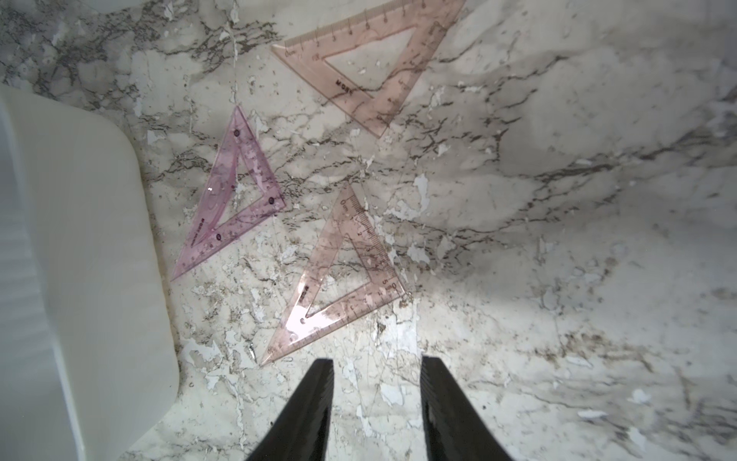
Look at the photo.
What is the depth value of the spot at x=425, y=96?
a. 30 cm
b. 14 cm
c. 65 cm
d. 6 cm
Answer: b
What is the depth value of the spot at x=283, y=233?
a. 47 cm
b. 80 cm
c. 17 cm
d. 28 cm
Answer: c
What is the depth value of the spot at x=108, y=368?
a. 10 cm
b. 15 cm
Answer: b
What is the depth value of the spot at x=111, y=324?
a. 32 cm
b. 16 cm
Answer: b
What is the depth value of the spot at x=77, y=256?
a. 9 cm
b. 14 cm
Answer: b
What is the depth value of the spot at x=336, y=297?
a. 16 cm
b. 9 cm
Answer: a
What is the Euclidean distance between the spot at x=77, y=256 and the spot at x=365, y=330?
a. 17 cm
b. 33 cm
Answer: a
